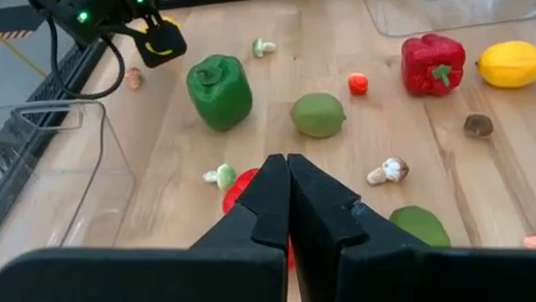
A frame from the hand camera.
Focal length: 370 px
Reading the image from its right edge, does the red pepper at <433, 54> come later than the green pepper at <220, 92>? No
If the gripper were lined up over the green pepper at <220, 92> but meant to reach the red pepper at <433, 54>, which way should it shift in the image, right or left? Right
